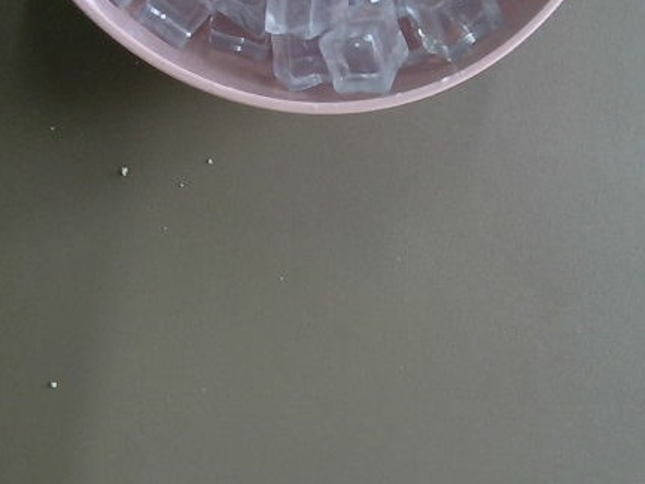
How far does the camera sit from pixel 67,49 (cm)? about 29.2cm
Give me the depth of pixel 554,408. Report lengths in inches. about 13.4in
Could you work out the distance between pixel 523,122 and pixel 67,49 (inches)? about 8.2in
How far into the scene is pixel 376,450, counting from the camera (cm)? about 33.2cm
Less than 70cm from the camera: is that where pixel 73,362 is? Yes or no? yes
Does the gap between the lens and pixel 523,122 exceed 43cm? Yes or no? no
